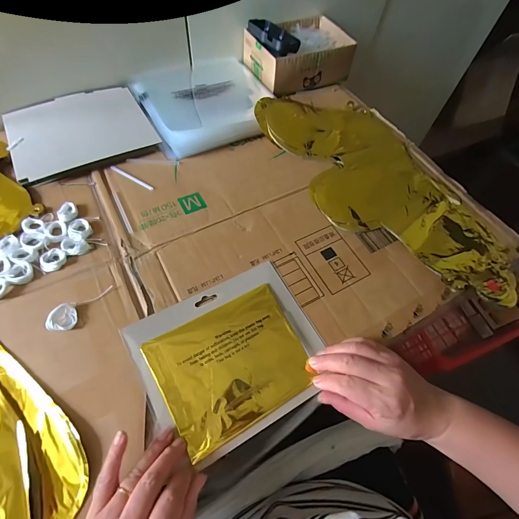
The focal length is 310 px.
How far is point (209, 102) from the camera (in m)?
0.559
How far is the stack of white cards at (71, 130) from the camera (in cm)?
50.5
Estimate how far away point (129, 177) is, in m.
0.464
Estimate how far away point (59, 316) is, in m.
0.336
